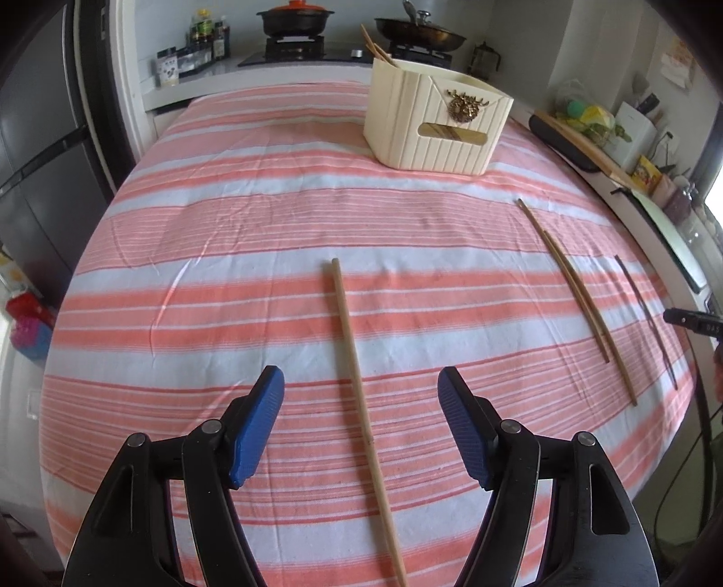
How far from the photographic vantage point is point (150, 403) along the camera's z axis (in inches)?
5.19

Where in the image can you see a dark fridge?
(40,149)

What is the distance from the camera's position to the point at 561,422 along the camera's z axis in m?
0.154

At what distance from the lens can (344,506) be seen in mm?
119

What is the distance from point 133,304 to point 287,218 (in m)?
0.152

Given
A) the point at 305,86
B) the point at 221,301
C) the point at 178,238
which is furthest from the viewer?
the point at 305,86

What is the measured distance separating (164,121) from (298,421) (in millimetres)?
796

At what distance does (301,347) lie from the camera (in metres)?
0.171

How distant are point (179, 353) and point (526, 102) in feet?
3.872

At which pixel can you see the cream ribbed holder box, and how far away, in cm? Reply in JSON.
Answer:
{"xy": [433, 135], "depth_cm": 27.6}

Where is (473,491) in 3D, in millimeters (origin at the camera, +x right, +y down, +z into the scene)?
(68, 114, 127)

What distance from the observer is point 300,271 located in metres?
0.204

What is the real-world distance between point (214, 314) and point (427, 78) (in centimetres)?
29.2

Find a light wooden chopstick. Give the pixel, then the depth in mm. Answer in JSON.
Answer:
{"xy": [346, 316], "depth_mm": 187}

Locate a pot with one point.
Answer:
[294, 17]

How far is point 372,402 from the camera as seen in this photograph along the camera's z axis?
0.514ft

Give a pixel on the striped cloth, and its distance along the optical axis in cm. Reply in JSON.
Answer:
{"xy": [217, 235], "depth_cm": 21.5}

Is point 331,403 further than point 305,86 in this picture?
No

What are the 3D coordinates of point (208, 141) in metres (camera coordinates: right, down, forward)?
(-0.217, -0.228, 0.314)

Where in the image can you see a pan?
[420,33]

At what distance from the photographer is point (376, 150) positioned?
314mm

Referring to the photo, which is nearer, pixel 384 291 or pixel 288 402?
pixel 288 402

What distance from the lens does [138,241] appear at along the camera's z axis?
0.202 meters
